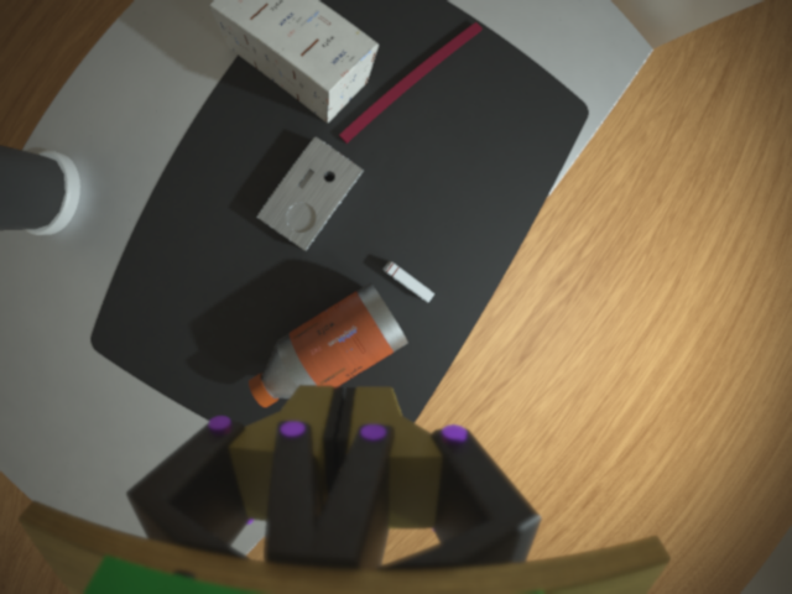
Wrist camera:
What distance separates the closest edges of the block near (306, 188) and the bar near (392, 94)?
1.5 cm
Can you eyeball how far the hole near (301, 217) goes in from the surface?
0.3 cm
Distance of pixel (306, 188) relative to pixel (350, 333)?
13.6 cm
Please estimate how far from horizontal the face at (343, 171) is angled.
0°
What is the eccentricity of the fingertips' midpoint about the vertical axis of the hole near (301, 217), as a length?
6.9 cm
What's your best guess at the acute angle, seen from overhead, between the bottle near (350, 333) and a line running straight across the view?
30°
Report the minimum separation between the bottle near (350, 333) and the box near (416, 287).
1.9 cm
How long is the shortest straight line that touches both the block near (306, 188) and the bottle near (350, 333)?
5.6 cm
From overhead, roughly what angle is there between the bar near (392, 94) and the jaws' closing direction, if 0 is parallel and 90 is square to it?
46°
